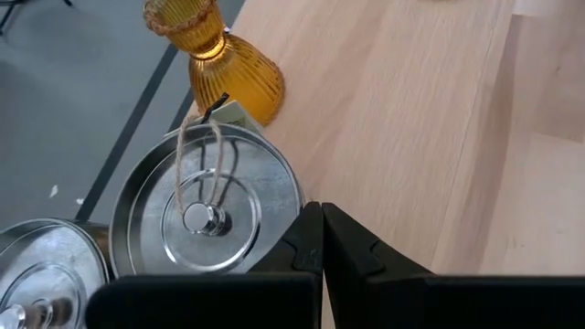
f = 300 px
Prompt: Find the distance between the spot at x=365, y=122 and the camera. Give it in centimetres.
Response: Estimated at 20.3 cm.

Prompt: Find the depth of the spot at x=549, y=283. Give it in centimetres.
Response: Roughly 3.5 cm from the viewpoint.

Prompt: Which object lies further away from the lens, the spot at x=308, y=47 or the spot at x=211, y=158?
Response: The spot at x=308, y=47 is more distant.

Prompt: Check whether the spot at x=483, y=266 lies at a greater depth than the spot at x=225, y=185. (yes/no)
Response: Yes

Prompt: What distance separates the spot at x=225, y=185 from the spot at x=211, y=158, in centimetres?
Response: Straight line: 1.2 cm.

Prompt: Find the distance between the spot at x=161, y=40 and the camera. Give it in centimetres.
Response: Depth: 161.0 cm.

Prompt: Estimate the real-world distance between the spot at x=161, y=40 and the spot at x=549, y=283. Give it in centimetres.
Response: 188.9 cm

